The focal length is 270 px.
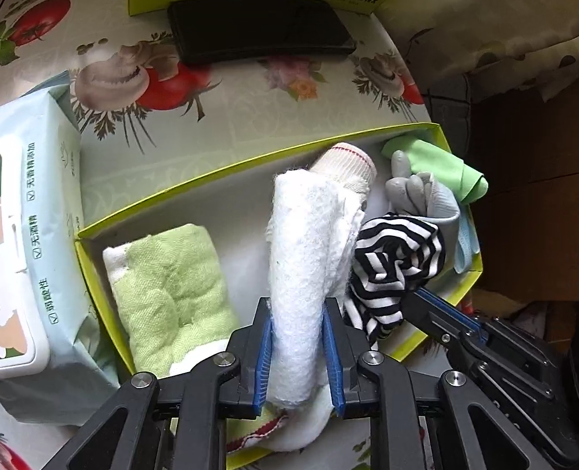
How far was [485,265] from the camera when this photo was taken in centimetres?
79.3

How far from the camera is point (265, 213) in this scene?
0.547ft

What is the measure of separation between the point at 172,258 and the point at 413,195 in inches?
6.06

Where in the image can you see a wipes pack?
[0, 250]

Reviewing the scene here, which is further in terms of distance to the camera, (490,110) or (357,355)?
(490,110)

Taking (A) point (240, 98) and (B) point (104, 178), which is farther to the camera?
(A) point (240, 98)

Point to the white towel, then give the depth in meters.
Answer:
(304,259), 0.106 meters

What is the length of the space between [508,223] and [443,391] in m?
0.925

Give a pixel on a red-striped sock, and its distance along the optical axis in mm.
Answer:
(348,163), 147 mm

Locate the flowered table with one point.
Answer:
(217, 116)

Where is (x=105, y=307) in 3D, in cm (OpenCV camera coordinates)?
(-8.6, 3.3, 10.3)

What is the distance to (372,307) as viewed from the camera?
140mm

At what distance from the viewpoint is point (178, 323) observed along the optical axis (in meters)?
0.112

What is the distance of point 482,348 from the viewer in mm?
97

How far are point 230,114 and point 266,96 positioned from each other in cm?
3.2

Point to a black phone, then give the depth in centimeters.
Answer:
(261, 29), 17.3 centimeters

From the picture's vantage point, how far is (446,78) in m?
0.311

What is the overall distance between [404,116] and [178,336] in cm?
26.7

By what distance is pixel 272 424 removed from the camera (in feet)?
0.338

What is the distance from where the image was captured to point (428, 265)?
0.160 metres

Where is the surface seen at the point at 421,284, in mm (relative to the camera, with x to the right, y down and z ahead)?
(85, 32, 159)

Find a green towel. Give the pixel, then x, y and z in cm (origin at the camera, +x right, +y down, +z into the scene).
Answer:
[168,286], at (-5.3, 2.2, 11.0)

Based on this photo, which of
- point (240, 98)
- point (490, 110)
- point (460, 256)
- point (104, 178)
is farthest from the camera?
point (490, 110)
